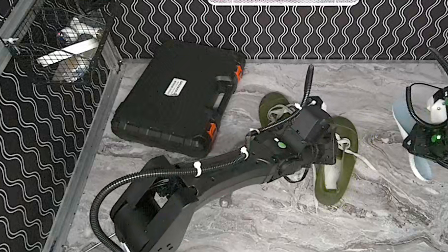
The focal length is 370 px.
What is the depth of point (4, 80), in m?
0.756
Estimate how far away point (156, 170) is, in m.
0.497
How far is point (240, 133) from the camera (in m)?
1.058
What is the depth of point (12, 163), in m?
0.778
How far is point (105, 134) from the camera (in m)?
1.057
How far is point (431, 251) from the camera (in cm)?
85.1
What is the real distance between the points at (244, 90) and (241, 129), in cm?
14.6
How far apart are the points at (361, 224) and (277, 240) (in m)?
0.209
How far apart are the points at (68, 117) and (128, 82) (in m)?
0.226
